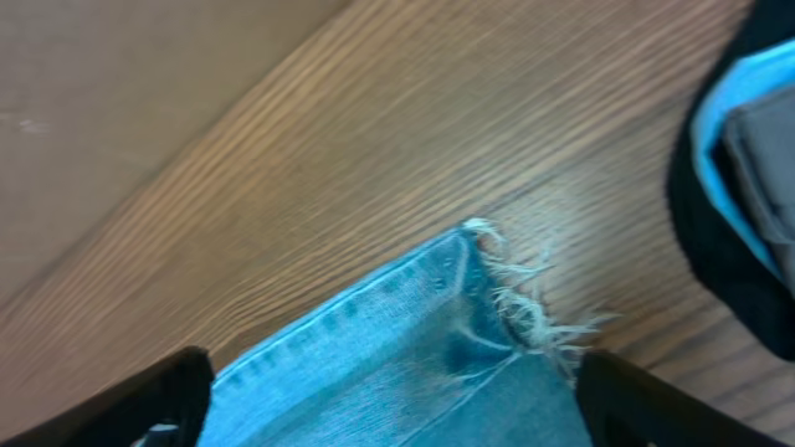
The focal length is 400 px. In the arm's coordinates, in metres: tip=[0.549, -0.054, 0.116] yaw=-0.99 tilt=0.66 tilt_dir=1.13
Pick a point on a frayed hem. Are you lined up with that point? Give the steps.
Frayed hem: at (516, 304)
Spot straight below the gripper: (483, 317)
Gap right in the picture ≈ 0.016 m
Gap up in the picture ≈ 0.008 m
Picture right, in the arm's axes = (cos(yaw), sin(yaw)) = (cos(-0.99), sin(-0.99)) = (0.549, -0.836)
Picture up, in the arm's axes = (-sin(yaw), cos(yaw)) = (0.836, 0.549)
Move = gap right × picture right + gap up × picture up = 0.016 × (0.549, -0.836) + 0.008 × (0.836, 0.549) = (0.015, -0.009) m
Goal = tip + move = (0.549, -0.054) + (0.015, -0.009) = (0.564, -0.063) m
Length of the move = √(0.015² + (-0.009)²) = 0.017 m
Lined up (within 0.02 m)? 0.017 < 0.02, so yes
